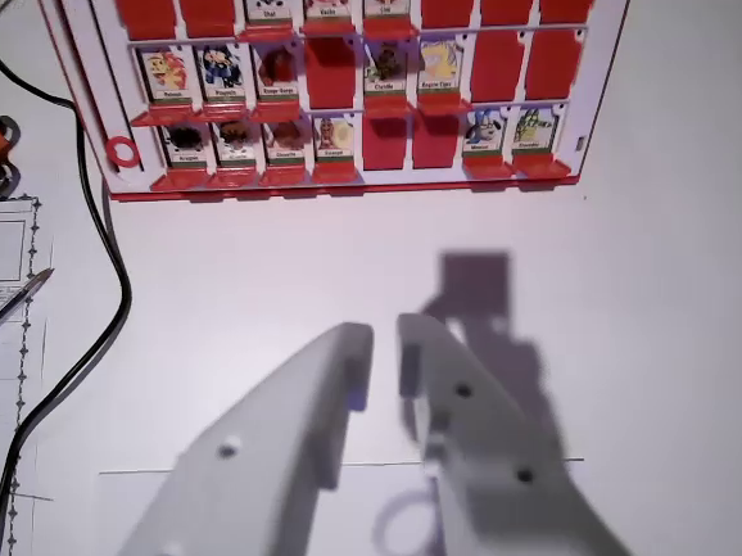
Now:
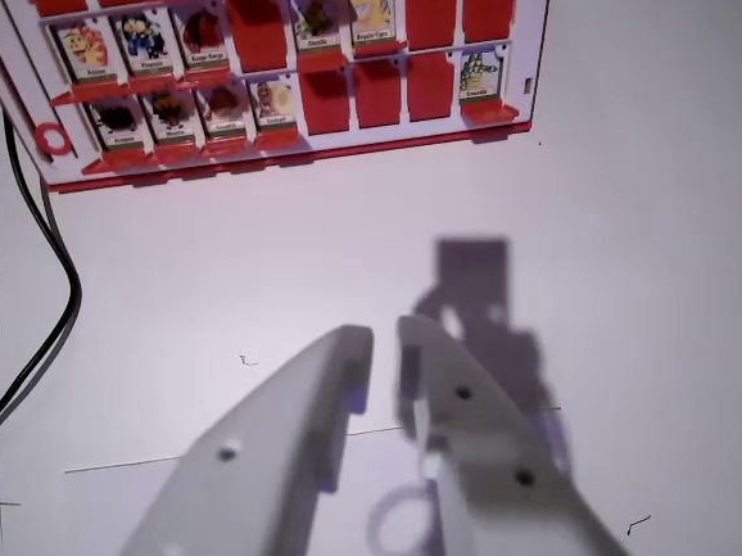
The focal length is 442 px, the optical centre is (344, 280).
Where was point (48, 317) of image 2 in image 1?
[99, 319]
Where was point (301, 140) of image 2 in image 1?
[355, 174]
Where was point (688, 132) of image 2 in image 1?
[729, 200]
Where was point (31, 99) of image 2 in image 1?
[108, 113]
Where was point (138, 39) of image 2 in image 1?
[216, 68]
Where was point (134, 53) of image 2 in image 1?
[210, 81]
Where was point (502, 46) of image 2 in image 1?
[560, 105]
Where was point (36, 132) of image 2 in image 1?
[108, 144]
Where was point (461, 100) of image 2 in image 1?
[513, 151]
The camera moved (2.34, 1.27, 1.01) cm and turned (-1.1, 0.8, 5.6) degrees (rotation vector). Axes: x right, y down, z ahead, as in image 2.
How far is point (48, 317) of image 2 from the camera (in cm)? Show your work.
Same point in image 1: (99, 319)
Lens distortion: small
Corrected for the turn = (99, 319) rotated by (1.1, -0.8, -5.6) degrees = (96, 335)
Shift in x = 96 - 48 = 48 px
Pixels from centre = 96 - 344 = -248 px
Depth = (focal length · move right - pixels from centre · move ahead) / shift = (442 · 2.34 - (-248) · 1.01) / 48 = (1034.28 - (-250.48)) / 48 = 1284.76 / 48 = 26.8 cm
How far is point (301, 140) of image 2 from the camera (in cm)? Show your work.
Same point in image 1: (355, 174)
Lens distortion: small
Corrected for the turn = (355, 174) rotated by (1.1, -0.8, -5.6) degrees = (338, 165)
Shift in x = 338 - 301 = 37 px
Pixels from centre = 338 - 344 = -6 px
Depth = (focal length · move right - pixels from centre · move ahead) / shift = (442 · 2.34 - (-6) · 1.01) / 37 = (1034.28 - (-6.06)) / 37 = 1040.34 / 37 = 28.1 cm
